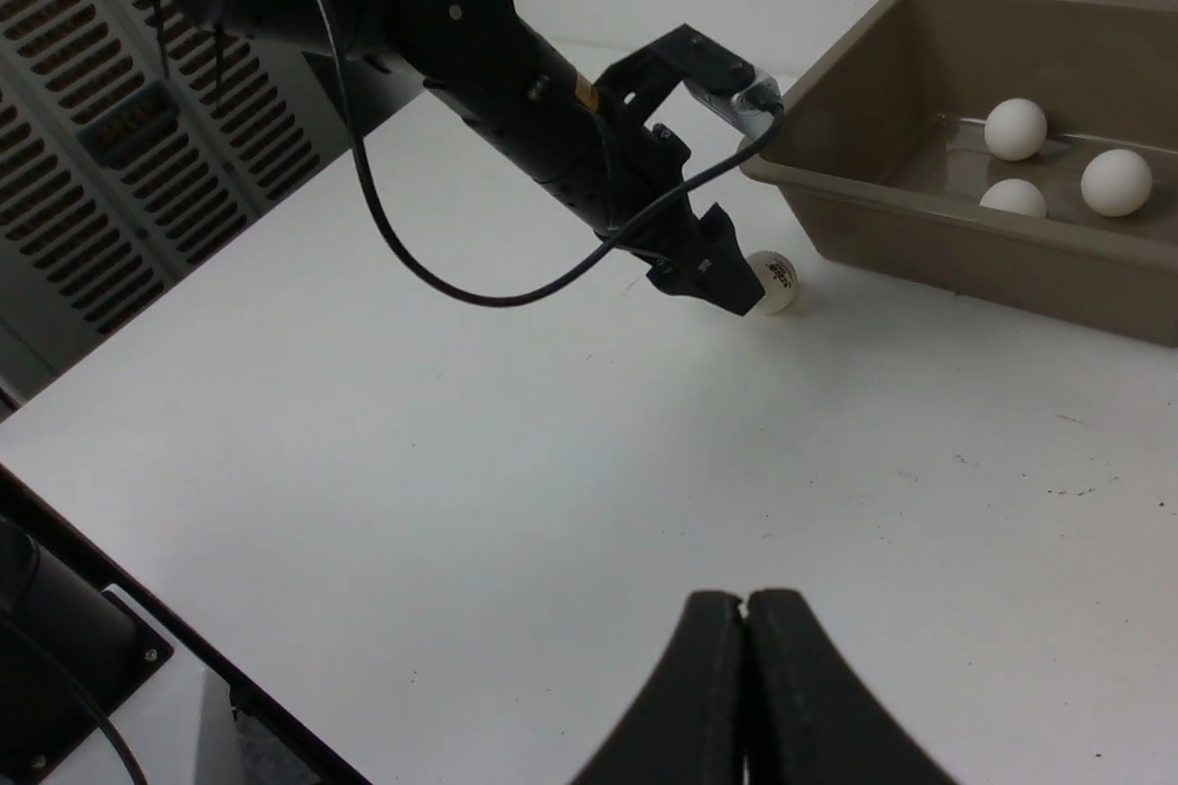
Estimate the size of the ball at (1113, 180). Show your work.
Physical size: about 3.9 cm
Endpoints: (1093, 160), (1140, 206)
Apparent size = sqrt((1140 - 1093)^2 + (206 - 160)^2) = 66 px
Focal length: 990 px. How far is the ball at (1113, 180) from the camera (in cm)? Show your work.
Depth = focal length * physical size / apparent size = 990 * 3.9 / 66 = 58.5 cm
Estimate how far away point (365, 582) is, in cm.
58.1
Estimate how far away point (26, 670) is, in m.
0.50
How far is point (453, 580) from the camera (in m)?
0.57
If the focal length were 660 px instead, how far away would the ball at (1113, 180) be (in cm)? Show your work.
Depth = focal length * physical size / apparent size = 660 * 3.9 / 66 = 39.0 cm
